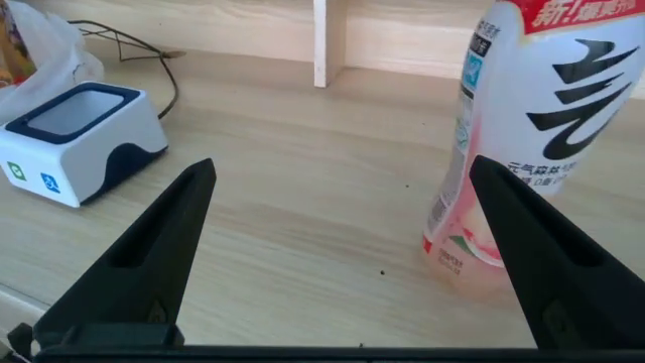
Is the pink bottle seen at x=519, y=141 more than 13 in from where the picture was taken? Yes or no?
no
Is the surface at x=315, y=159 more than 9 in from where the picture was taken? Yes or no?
yes
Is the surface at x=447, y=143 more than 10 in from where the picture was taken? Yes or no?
yes
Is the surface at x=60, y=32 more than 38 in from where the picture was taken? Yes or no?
no
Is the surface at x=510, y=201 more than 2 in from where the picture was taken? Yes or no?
yes
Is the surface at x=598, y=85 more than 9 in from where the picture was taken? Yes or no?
no
